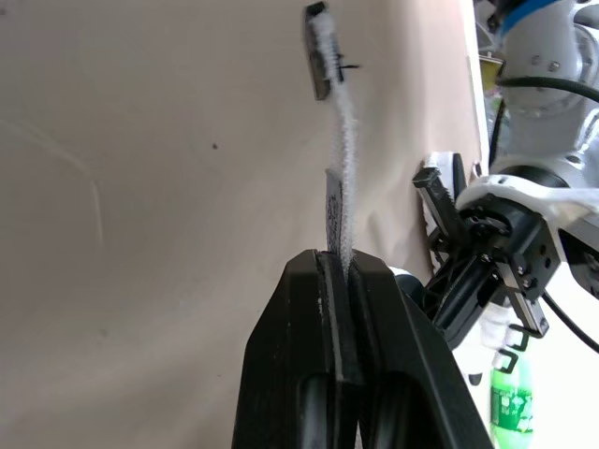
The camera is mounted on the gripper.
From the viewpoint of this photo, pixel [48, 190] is 8.9 centimeters away.
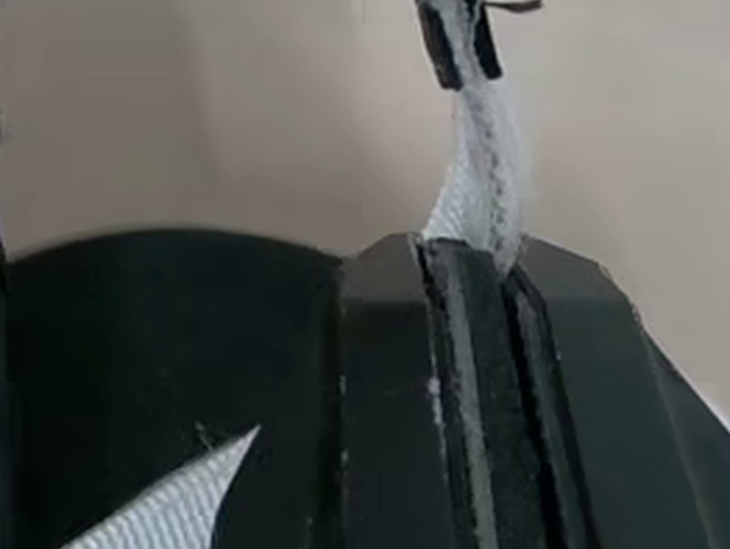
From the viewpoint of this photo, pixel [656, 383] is 7.1 centimeters away.
